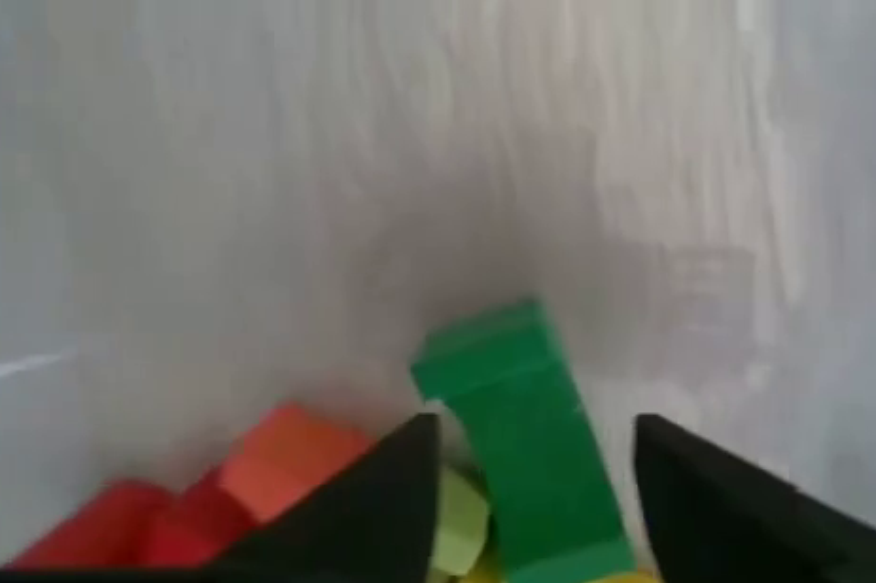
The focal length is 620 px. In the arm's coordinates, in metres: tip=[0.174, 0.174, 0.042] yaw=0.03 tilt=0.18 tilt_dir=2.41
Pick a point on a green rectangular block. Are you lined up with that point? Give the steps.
Green rectangular block: at (523, 451)
Spot straight below the gripper: (549, 412)
Gap right in the picture: about -0.005 m
Gap up in the picture: about -0.009 m
Picture right, in the arm's axes = (cos(yaw), sin(yaw)) = (cos(0.03), sin(0.03)) = (1.000, 0.030)
Picture up, in the arm's axes = (-sin(yaw), cos(yaw)) = (-0.030, 1.000)
Move = gap right * picture right + gap up * picture up = -0.005 * (1.000, 0.030) + (-0.009) * (-0.030, 1.000) = (-0.005, -0.009) m
New position = tip + move = (0.174, 0.174) + (-0.005, -0.009) = (0.169, 0.165) m
Distance to move = sqrt((-0.005)^2 + (-0.009)^2) = 0.010 m
Lined up (within 0.02 m)? 0.010 < 0.02, so yes
